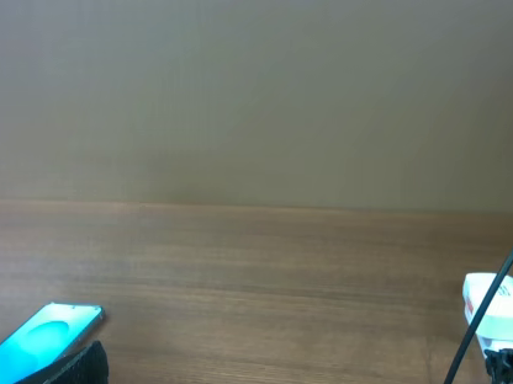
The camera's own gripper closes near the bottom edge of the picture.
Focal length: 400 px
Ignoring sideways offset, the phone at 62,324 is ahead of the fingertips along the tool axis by 237 millimeters.
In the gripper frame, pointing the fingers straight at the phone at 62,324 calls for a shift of 234 millimeters left and 183 millimeters down.
